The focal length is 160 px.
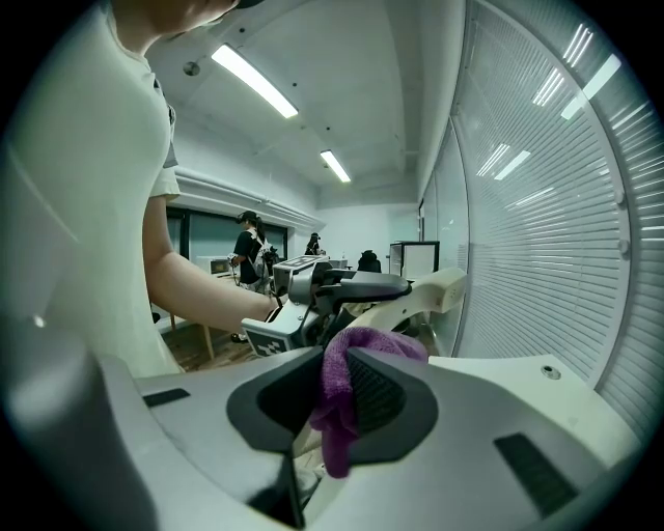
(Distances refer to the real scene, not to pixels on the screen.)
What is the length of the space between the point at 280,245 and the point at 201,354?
10.913ft

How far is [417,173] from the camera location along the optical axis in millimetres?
3323

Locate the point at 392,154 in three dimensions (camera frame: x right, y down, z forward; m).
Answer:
(1.379, -2.791, 3.124)

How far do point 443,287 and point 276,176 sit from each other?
406.6 cm

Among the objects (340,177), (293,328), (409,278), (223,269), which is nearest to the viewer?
(293,328)

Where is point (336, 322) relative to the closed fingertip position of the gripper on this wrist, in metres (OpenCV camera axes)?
(0.009, 0.008, 0.076)

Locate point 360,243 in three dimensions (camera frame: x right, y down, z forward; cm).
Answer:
(75.3, -80.7, 454.0)

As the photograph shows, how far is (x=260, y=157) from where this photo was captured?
106.96 inches

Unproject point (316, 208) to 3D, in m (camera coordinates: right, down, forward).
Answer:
(-0.592, -2.037, 4.962)

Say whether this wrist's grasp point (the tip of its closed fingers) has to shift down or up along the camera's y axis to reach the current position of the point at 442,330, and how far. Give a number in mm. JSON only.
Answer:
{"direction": "down", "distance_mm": 624}

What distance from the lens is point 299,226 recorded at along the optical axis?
4.294m

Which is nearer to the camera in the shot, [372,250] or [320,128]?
[320,128]

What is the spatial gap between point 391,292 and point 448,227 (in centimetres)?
189.9

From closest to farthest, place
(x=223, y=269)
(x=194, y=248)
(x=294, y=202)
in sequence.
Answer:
(x=223, y=269), (x=194, y=248), (x=294, y=202)

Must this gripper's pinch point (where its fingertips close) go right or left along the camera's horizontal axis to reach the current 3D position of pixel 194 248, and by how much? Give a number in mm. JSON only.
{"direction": "left", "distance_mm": 2350}

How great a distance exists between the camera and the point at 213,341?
5.510 ft

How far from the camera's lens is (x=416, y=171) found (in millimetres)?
3515

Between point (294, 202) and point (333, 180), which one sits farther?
point (333, 180)

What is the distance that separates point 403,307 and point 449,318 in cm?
165.5

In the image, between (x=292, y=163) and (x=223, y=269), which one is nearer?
(x=223, y=269)

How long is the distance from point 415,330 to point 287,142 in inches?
162.32

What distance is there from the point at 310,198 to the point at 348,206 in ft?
3.891

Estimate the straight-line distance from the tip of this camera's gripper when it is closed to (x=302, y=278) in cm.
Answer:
8.4

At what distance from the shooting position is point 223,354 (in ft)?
4.815

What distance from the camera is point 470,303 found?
0.947 m

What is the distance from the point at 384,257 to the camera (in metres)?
4.297

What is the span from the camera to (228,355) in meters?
1.465
